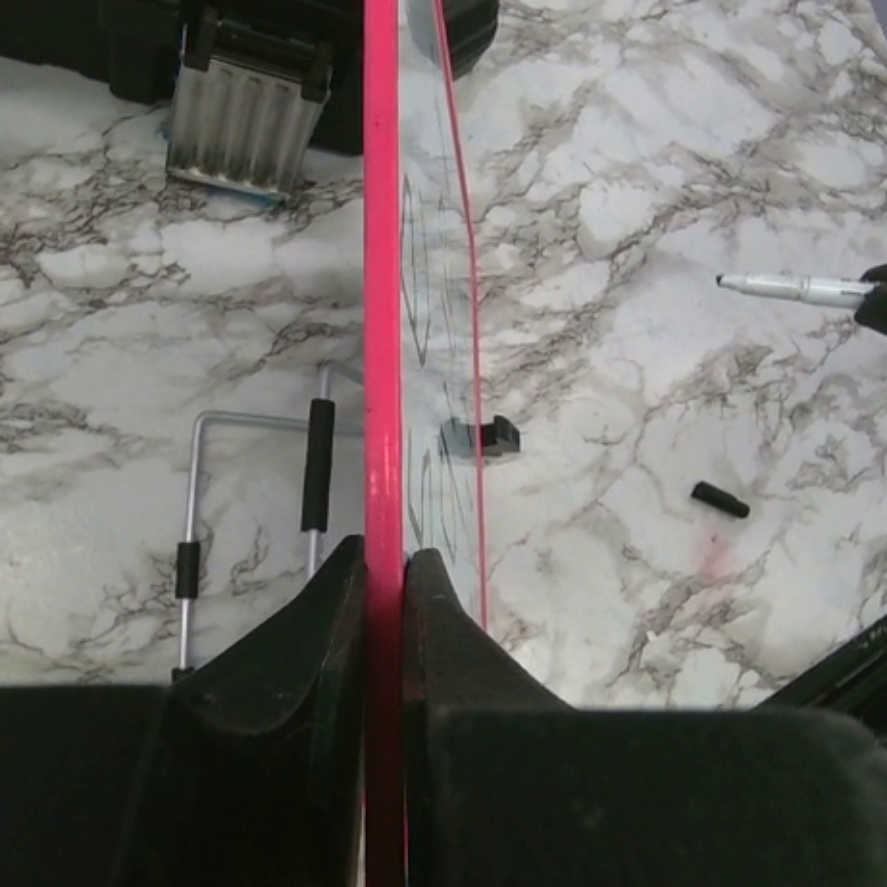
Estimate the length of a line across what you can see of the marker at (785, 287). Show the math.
Physical size ≈ 5.0 cm
Edge pixels: (716, 281), (867, 296)
Size in the image = √((867 - 716)² + (296 - 281)²) = 152 px
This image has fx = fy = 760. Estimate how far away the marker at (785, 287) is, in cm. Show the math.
Depth = focal length · physical size / size in the image = 760 · 5.0 / 152 = 25.0 cm
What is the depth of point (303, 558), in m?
0.378
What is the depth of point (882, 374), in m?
0.583
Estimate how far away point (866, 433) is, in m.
0.563
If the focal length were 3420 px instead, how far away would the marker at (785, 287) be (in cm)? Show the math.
Depth = focal length · physical size / size in the image = 3420 · 5.0 / 152 = 112.5 cm
